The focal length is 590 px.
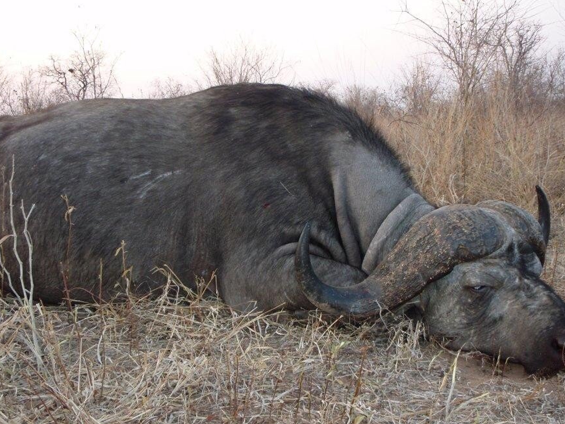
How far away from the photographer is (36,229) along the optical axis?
3.59m

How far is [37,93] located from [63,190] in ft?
32.2

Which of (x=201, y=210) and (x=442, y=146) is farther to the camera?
(x=442, y=146)

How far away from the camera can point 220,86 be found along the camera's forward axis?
423 centimetres

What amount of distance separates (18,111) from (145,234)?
31.9ft

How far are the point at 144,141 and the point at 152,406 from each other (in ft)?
6.24

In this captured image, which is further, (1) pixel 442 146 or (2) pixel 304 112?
(1) pixel 442 146

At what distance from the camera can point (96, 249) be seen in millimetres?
3559

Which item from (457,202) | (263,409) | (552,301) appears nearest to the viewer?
(263,409)

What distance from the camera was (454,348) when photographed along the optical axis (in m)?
3.14

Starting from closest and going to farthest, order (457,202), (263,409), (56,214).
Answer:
1. (263,409)
2. (56,214)
3. (457,202)

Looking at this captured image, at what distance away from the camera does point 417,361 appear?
9.75ft

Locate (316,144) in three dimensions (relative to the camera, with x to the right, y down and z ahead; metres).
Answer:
(0.22, -0.43, 3.70)

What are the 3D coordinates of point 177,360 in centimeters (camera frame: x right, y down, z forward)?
(-50, 71, 281)

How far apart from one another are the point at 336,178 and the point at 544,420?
5.84 ft

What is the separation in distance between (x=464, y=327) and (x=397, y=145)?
4.22 m

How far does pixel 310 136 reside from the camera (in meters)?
3.73

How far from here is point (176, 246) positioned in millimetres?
3609

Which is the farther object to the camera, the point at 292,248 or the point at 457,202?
the point at 457,202

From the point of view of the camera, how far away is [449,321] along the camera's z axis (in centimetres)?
316

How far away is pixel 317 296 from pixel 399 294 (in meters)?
0.45

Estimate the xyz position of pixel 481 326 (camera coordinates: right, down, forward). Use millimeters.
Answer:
(1056, 610, 3065)

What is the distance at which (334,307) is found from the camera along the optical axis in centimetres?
302
